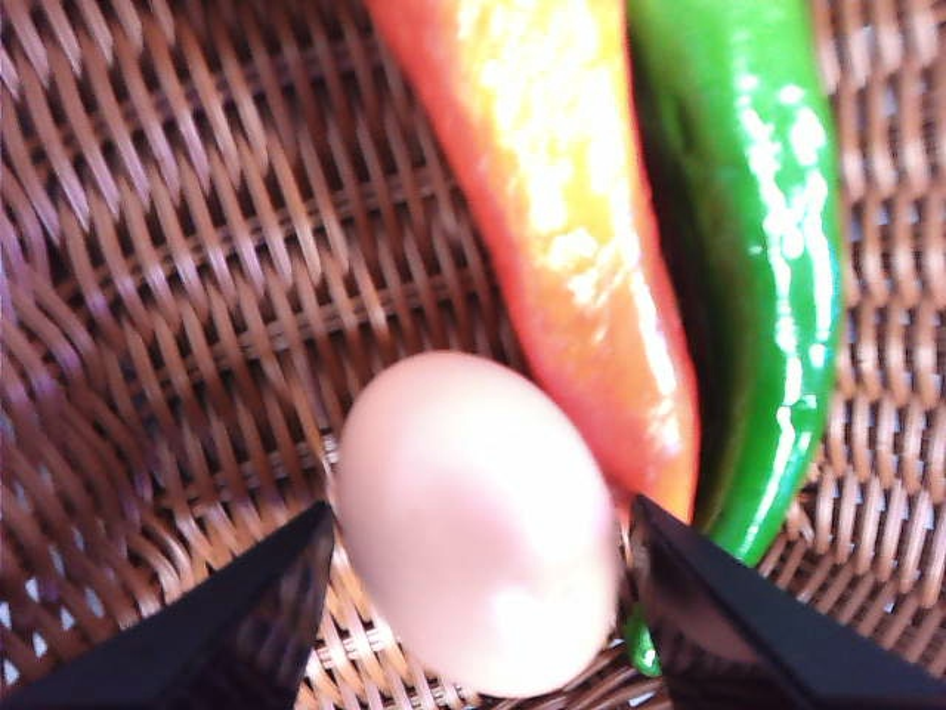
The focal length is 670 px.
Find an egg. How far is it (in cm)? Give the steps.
Position in the image: (475, 502)
Edges: (391, 366), (569, 680)
Span in pixels = sqrt((569 - 391)^2 + (680 - 366)^2) = 361 px
True span ≈ 6.0 cm
Depth = focal length * true span / span in pixels = 670 * 6.0 / 361 = 11.1 cm
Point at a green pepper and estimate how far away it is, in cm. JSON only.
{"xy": [733, 111], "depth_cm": 11.0}
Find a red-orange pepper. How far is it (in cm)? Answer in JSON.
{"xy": [521, 82], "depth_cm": 9.5}
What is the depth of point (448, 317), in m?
0.14
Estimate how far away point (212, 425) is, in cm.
12.8
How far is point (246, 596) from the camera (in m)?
0.09
